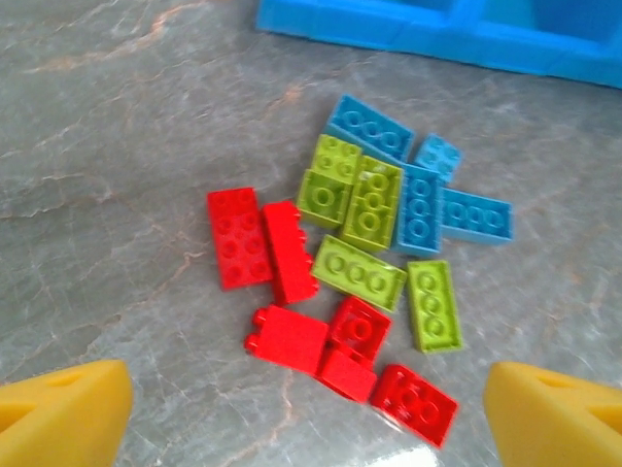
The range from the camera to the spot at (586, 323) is 34.0 centimetres.
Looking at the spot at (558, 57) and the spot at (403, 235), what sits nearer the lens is the spot at (403, 235).
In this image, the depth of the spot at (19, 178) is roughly 24.9 centimetres.
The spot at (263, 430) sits 25.1 centimetres from the camera.
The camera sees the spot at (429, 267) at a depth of 30.3 centimetres.
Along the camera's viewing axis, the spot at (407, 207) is 29.9 centimetres out.
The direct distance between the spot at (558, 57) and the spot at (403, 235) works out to 22.0 centimetres.
